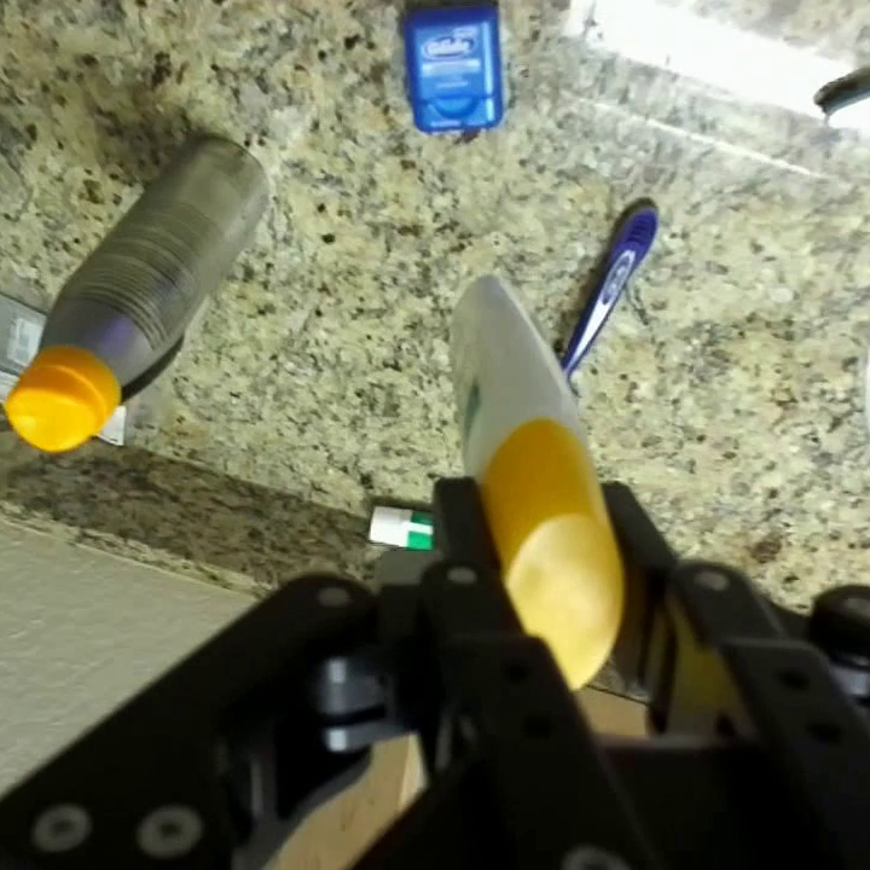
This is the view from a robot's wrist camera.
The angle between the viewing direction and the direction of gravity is 42°.
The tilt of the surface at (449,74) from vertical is 84°.
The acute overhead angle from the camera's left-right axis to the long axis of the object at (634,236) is 74°.
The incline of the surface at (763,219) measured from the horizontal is 0°.
